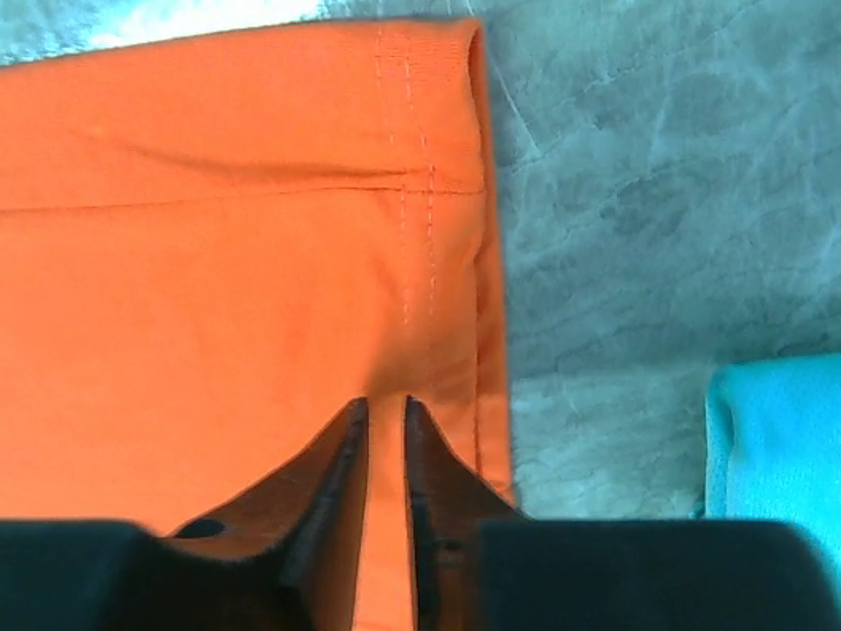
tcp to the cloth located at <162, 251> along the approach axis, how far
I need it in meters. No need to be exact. About 0.03 meters, forward only.
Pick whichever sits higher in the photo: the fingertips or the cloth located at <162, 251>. In the photo, the cloth located at <162, 251> appears higher than the fingertips.
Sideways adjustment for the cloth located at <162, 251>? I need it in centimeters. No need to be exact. 5 centimeters to the left, more or less.
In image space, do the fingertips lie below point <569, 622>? No.
